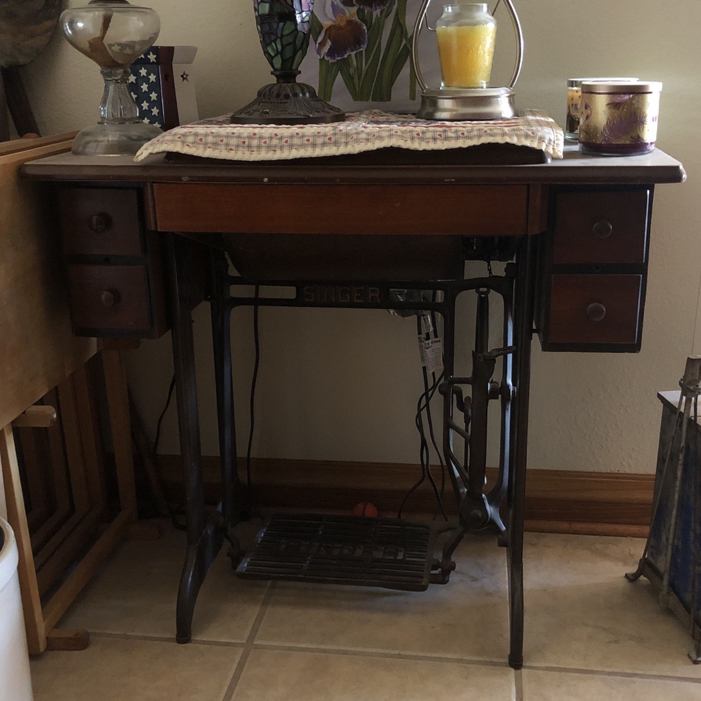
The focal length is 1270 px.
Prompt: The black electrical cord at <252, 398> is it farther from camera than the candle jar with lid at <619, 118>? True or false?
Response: True

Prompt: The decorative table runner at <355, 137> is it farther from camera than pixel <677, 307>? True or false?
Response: False

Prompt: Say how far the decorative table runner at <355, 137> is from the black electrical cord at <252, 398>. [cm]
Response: Around 68.0 centimeters

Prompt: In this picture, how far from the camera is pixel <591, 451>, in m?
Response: Around 2.164 meters

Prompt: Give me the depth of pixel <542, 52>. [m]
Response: Around 1.954 meters

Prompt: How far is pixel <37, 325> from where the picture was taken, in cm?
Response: Around 177.9 centimeters

